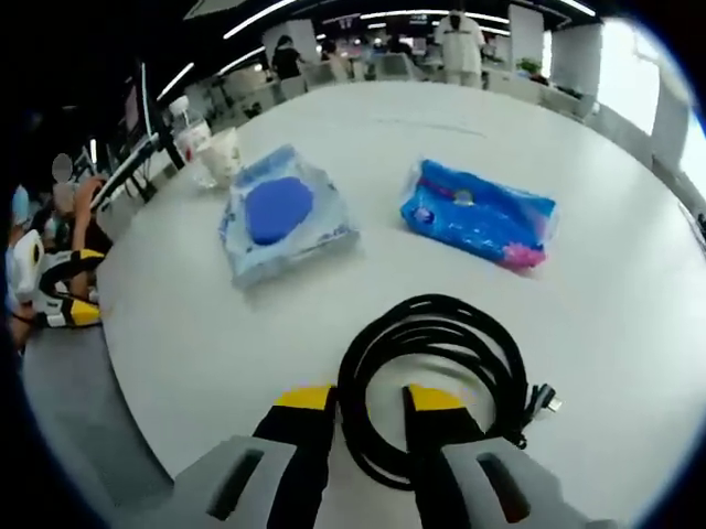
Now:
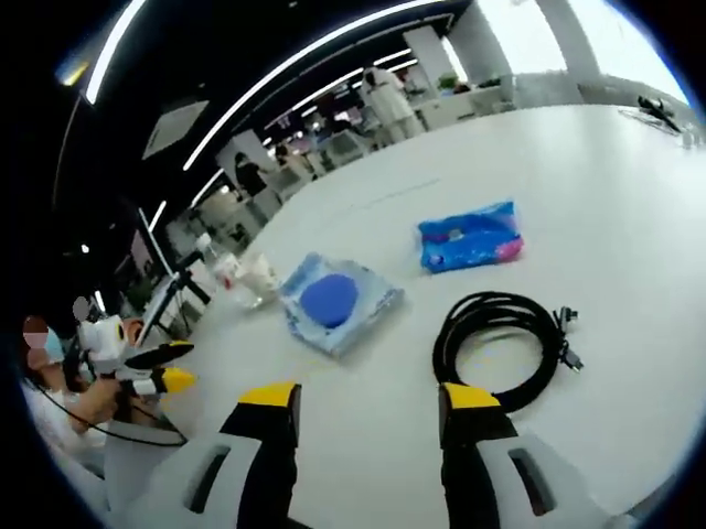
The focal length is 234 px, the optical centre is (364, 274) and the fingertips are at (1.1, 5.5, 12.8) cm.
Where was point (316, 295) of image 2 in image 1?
[265, 197]
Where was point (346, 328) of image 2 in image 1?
[270, 253]
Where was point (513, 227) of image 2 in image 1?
[539, 232]
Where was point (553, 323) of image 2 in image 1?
[526, 399]
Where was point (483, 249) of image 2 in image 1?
[490, 236]
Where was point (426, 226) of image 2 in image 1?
[431, 168]
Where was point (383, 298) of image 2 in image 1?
[331, 232]
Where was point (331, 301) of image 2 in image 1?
[276, 210]
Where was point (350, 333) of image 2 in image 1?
[270, 262]
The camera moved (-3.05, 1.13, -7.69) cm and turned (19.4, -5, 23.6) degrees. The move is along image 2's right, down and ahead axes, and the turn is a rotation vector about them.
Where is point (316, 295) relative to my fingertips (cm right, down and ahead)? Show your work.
Same point in image 1: (265, 197)
Lens distortion: too large to triangulate
Depth ≈ 33.1 cm
Right of the camera ≈ -6.9 cm
Down from the camera ≈ 3.1 cm
Offset = (right, down, depth) - fingertips = (-6.9, 3.1, 33.1) - (1.1, 5.5, 12.8) = (-8.0, -2.4, 20.3) cm
Would the fingertips close on that exact spot? no
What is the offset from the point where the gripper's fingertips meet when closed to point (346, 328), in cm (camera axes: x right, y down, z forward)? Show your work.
Same point in image 1: (270, 253)
Lens distortion: too large to triangulate
Depth ≈ 25.9 cm
Right of the camera ≈ -1.9 cm
Down from the camera ≈ 6.2 cm
Offset = (right, down, depth) - fingertips = (-1.9, 6.2, 25.9) - (1.1, 5.5, 12.8) = (-3.0, 0.7, 13.1) cm
Would the fingertips close on that exact spot? no
